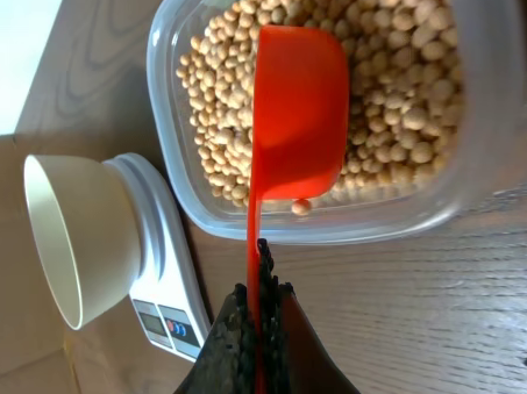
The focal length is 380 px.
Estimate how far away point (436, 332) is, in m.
0.181
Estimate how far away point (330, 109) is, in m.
0.114
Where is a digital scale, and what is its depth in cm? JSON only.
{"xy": [163, 292], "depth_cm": 37.8}
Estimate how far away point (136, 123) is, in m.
0.397
